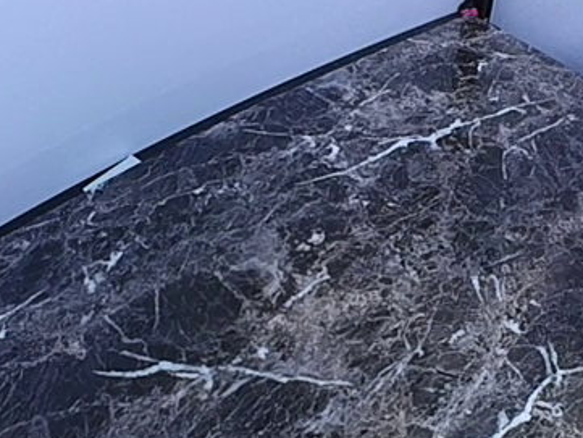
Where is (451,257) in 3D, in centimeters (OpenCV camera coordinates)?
(12.5, 2.8, 42.3)

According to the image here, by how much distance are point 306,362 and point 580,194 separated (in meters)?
0.31

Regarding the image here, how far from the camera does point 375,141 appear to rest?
1.692 ft

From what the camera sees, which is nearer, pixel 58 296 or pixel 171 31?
pixel 58 296

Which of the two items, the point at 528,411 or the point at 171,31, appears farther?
the point at 171,31

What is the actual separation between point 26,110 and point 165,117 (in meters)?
0.14

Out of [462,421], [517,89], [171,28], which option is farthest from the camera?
[517,89]

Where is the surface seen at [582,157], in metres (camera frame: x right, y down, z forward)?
(0.298, -0.068, 0.515)

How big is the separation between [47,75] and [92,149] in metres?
0.09

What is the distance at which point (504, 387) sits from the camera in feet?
1.14

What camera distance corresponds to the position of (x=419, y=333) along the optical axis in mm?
375

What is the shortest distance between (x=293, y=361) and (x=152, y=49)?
297mm

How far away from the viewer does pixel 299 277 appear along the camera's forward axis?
407 mm

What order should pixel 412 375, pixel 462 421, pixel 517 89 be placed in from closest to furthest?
pixel 462 421 < pixel 412 375 < pixel 517 89

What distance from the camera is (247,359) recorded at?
359 mm

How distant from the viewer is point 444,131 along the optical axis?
20.89 inches

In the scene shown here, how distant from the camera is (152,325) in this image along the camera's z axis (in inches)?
14.72

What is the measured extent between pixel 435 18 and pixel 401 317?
50.9cm

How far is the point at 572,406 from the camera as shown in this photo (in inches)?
13.20

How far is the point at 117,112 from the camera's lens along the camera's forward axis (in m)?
0.48

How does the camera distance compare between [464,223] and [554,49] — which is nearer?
[464,223]

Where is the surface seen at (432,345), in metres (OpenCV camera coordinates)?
(0.098, 0.084, 0.368)

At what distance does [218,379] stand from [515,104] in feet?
1.43
